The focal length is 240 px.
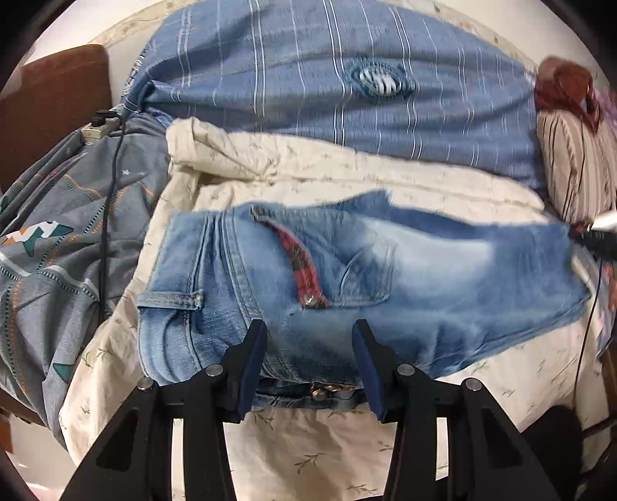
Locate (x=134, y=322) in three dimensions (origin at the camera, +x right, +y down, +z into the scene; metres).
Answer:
(-0.153, 0.050, 0.163)

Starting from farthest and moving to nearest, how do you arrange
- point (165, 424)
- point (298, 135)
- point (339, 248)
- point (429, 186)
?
point (298, 135) → point (429, 186) → point (339, 248) → point (165, 424)

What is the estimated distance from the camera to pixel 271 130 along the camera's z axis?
39.2 centimetres

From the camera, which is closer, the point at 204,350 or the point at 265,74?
the point at 204,350

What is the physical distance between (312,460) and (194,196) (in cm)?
34.5

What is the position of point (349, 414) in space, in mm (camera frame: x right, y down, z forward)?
(31, 111, 149)

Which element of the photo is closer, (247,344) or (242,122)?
(247,344)

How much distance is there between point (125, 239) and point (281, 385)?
0.229 metres

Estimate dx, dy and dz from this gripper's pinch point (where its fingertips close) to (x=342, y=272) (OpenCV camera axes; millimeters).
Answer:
(28, -29, 59)

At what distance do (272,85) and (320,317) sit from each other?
0.406m

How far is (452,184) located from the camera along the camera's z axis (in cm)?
37.1

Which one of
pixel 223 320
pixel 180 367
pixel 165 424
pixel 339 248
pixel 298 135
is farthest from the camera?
pixel 298 135

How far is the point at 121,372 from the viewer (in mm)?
127

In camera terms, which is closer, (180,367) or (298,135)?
(180,367)

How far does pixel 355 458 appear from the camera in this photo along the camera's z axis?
0.419ft

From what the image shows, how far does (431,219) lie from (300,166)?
236mm

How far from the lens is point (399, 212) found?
10.52 inches

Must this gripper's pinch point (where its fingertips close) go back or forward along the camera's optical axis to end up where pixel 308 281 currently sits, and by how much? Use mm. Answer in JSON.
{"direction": "forward", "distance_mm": 40}

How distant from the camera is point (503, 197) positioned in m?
0.350

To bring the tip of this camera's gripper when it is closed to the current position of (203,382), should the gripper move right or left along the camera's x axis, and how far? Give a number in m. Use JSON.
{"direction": "left", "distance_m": 0.036}

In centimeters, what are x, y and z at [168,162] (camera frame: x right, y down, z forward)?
(-22.1, -16.3, 30.3)

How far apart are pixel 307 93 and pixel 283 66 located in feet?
0.343

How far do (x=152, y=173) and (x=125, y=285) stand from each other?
0.177m

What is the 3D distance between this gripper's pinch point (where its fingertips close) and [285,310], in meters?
0.029

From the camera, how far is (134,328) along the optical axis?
0.158m

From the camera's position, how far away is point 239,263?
6.79 inches

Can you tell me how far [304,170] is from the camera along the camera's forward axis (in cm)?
38.3
